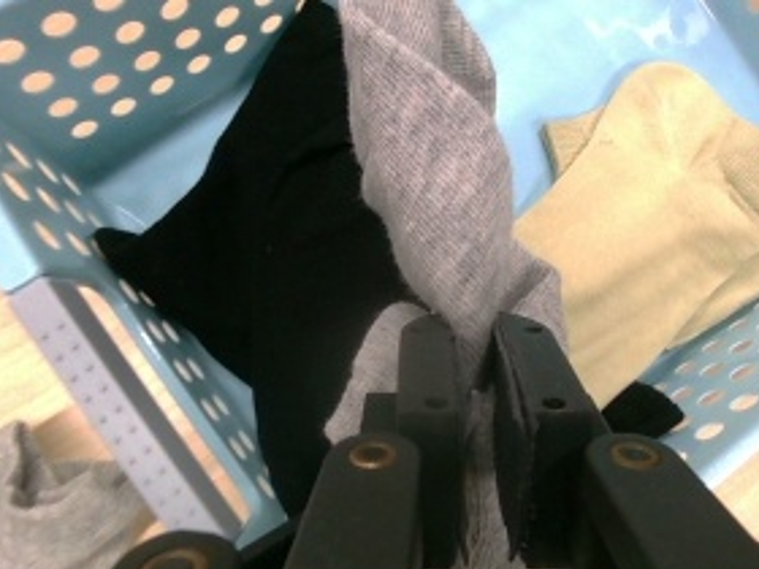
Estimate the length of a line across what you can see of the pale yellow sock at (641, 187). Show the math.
True size ≈ 9.9 cm
Endpoints: (589, 115), (730, 310)
Size in the image = √((730 - 589)² + (310 - 115)²) = 241 px
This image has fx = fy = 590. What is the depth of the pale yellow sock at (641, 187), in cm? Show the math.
Distance from the camera = focal length · true size / size in the image = 590 · 9.9 / 241 = 24.2 cm
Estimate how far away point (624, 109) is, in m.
0.25
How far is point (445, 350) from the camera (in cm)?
9.1
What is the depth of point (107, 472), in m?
0.18
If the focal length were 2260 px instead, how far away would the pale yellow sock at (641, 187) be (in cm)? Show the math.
Distance from the camera = focal length · true size / size in the image = 2260 · 9.9 / 241 = 92.8 cm
